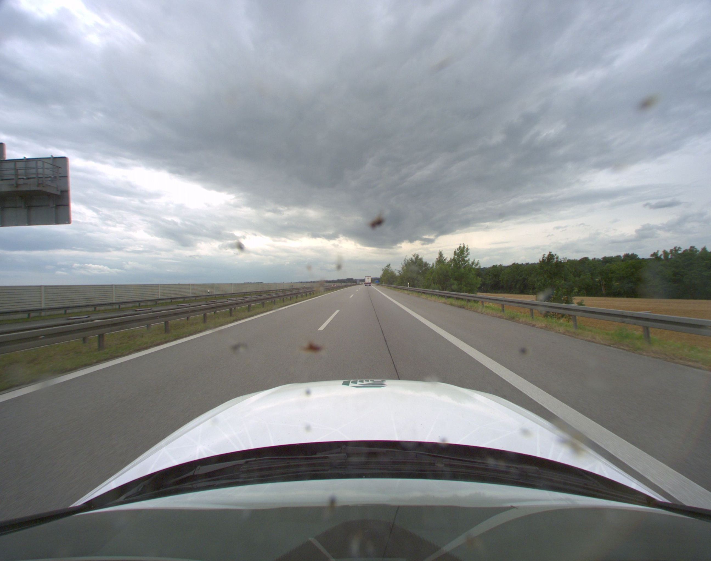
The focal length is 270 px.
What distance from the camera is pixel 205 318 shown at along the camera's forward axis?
37.9 ft

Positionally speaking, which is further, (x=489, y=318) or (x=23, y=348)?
(x=489, y=318)

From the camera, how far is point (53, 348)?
633 centimetres

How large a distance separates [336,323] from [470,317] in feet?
17.5

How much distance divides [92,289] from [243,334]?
22.9 metres

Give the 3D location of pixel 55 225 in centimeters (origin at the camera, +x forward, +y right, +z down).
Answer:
(1421, -1630, -284)

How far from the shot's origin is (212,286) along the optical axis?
126 ft

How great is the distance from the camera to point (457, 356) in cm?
531

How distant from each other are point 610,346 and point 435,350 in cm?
387

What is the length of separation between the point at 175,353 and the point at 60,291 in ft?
73.6

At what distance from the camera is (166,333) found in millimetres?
8179

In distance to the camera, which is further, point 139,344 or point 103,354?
point 139,344

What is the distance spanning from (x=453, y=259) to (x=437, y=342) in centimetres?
2887

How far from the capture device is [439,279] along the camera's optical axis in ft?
119

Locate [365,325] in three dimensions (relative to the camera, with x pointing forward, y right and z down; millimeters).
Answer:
(9265, 181, 1612)

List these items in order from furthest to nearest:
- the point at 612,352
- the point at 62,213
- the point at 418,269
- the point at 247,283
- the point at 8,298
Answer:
the point at 247,283, the point at 418,269, the point at 8,298, the point at 62,213, the point at 612,352

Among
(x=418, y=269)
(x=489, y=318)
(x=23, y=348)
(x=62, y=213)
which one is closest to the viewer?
(x=23, y=348)

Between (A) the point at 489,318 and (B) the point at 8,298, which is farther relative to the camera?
(B) the point at 8,298

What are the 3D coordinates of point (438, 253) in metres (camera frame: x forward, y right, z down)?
(47.91, 14.09, -4.50)

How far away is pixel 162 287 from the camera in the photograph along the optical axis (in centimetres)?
2900

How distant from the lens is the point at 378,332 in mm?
7821

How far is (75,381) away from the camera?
420 centimetres

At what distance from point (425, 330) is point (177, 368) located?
6.18 meters
